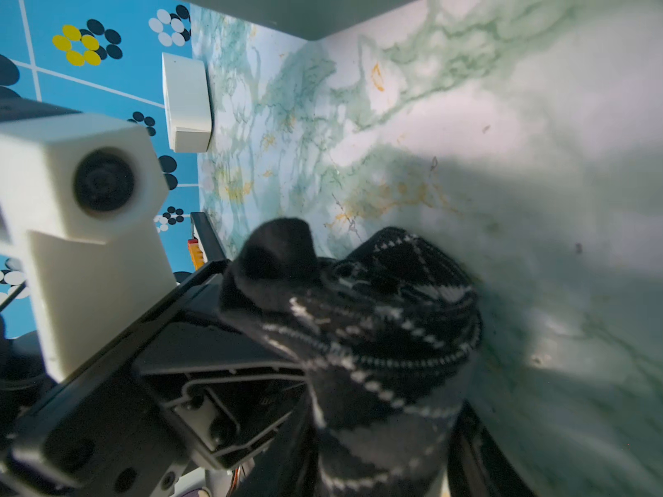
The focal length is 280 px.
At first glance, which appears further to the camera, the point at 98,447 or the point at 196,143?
the point at 196,143

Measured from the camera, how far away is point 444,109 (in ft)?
0.28

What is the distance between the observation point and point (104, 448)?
0.10m

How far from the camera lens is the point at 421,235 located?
100mm

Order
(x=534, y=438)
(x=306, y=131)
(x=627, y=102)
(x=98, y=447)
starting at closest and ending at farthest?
(x=627, y=102) → (x=534, y=438) → (x=98, y=447) → (x=306, y=131)

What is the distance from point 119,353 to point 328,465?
0.09 metres

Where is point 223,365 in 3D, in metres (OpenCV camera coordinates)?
(-0.037, 0.040, 0.109)

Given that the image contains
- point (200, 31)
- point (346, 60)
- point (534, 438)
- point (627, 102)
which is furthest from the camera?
point (200, 31)

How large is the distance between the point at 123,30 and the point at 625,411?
2.154 ft

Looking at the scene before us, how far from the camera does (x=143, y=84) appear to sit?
500mm

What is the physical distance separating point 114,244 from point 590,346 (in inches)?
6.22

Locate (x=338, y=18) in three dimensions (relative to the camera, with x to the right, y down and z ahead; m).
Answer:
(0.004, -0.087, 0.110)

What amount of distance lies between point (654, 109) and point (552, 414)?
0.07m

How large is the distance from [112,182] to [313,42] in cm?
11.7

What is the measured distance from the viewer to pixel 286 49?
7.13 inches

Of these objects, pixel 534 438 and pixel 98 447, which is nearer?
pixel 534 438

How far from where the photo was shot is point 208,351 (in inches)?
4.46

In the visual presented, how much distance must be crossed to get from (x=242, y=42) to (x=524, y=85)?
0.26m

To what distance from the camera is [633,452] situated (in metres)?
0.05

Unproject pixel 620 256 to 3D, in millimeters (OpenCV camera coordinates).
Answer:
(64, 2, 51)

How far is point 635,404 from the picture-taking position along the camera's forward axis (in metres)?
0.05

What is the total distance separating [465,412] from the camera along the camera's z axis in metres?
0.07

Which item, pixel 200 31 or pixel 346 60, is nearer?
pixel 346 60
